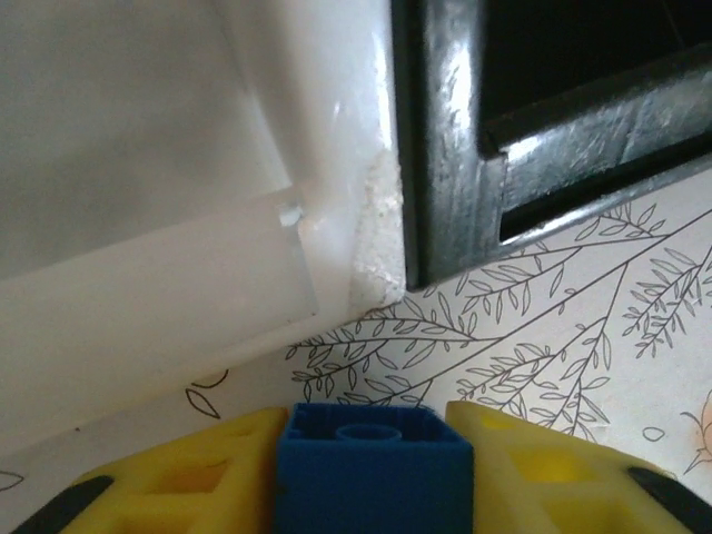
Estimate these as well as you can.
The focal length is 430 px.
Query: How far away does the point at (690,119) sit from the point where this was shot? In cm, please. Reply in plain English.
Result: That's 7.7 cm.
Query: From the camera's point of view, is the white bin at (156,167) more than 6 cm away?
Result: yes
Query: What distance is the point at (580,247) from the camera at? In cm, please. Reply in plain English.
Result: Somewhere near 11.4 cm.
Query: Could you estimate how far the point at (181,90) is from the camera? In cm, please. Reply in plain English.
Result: Around 10.0 cm.
Query: Out of the blue lego brick at (371,462) and the point at (544,298), which one is the farther away? Reply in plain English.
Result: That would be the point at (544,298).
Query: In this photo, does the point at (524,26) lie less than 20 cm from the point the shot was taken from?
Result: yes
Query: From the camera's viewpoint, is the point at (553,502) closer in than the point at (29,226)?
Result: yes
